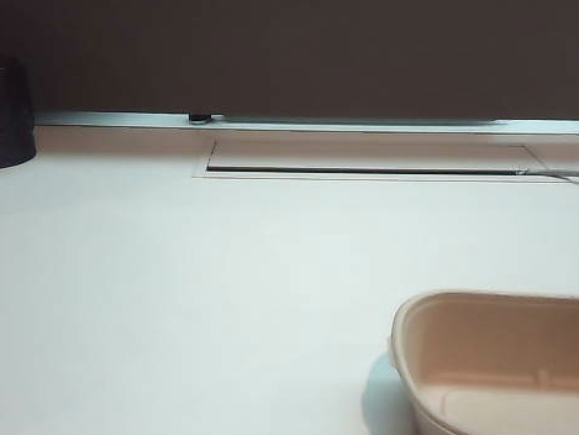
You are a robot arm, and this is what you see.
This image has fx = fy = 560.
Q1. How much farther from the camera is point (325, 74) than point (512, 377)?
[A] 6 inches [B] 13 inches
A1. [B] 13 inches

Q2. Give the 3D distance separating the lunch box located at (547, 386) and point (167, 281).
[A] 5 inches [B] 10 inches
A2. [B] 10 inches

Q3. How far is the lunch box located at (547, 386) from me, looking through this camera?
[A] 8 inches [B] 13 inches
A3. [B] 13 inches

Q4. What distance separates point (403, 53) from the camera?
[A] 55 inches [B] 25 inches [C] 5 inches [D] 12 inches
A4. [B] 25 inches

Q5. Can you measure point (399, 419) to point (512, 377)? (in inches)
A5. 3 inches

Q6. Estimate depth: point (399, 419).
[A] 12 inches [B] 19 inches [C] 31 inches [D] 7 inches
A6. [A] 12 inches

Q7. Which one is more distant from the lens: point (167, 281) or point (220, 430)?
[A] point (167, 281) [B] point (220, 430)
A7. [A] point (167, 281)

